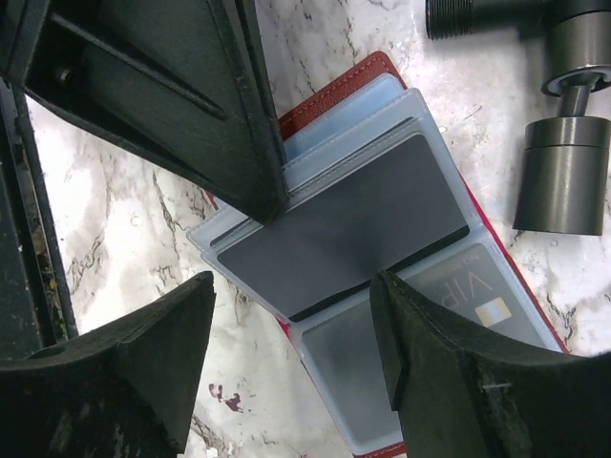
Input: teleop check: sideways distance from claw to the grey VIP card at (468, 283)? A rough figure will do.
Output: Something like 7 cm to the right.
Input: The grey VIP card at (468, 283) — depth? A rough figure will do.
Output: The depth is 14 cm.
